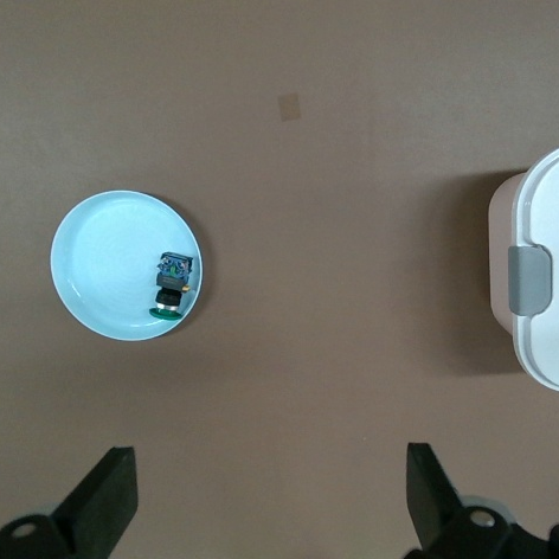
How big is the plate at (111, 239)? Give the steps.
True span ~ 18.5 cm
Edge pixels: (126, 191), (126, 340)
Apparent span = 340 - 191 = 149 px
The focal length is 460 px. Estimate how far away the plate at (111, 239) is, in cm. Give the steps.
Depth = focal length * true span / apparent span = 460 * 18.5 / 149 = 57.1 cm
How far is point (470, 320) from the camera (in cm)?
58.3
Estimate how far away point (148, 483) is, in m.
0.628
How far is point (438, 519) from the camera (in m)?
0.114
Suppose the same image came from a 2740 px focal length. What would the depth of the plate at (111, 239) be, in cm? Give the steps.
Depth = focal length * true span / apparent span = 2740 * 18.5 / 149 = 340.2 cm
